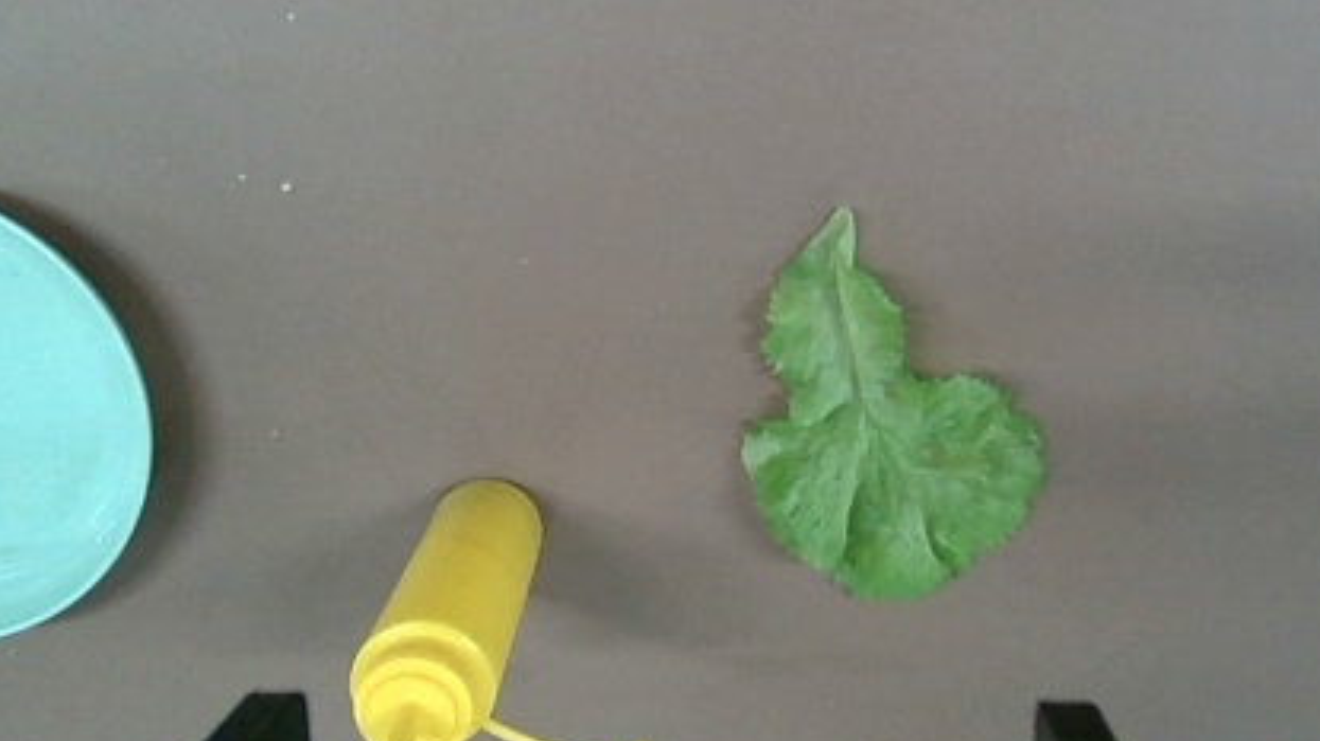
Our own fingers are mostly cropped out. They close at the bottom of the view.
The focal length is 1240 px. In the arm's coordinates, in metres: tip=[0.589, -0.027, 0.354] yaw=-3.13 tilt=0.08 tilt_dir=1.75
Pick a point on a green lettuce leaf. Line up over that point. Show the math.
Green lettuce leaf: at (895, 475)
Going straight down, the gripper lands at: (718, 261)
Gap right in the image ≈ 0.074 m
Gap up in the image ≈ -0.092 m
Image right, in the arm's axes = (cos(yaw), sin(yaw)) = (cos(-3.13), sin(-3.13)) = (-1.000, -0.012)
Image up, in the arm's axes = (-sin(yaw), cos(yaw)) = (0.012, -1.000)
Move = gap right × image right + gap up × image up = 0.074 × (-1.000, -0.012) + (-0.092) × (0.012, -1.000) = (-0.075, 0.091) m
New position = tip + move = (0.589, -0.027) + (-0.075, 0.091) = (0.514, 0.064) m
Distance to move = √((-0.075)² + 0.091²) = 0.118 m
Lined up before moving (within 0.02 m)? 0.118 ≥ 0.02, so no
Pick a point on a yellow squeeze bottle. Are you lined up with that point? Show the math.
Yellow squeeze bottle: at (427, 666)
Going straight down, the gripper lands at: (718, 261)
Gap right in the image ≈ -0.089 m
Gap up in the image ≈ -0.096 m
Image right, in the arm's axes = (cos(yaw), sin(yaw)) = (cos(-3.13), sin(-3.13)) = (-1.000, -0.012)
Image up, in the arm's axes = (-sin(yaw), cos(yaw)) = (0.012, -1.000)
Move = gap right × image right + gap up × image up = -0.089 × (-1.000, -0.012) + (-0.096) × (0.012, -1.000) = (0.088, 0.097) m
New position = tip + move = (0.589, -0.027) + (0.088, 0.097) = (0.677, 0.070) m
Distance to move = √(0.088² + 0.097²) = 0.131 m
Lined up (within 0.02 m)? 0.131 ≥ 0.02, so no
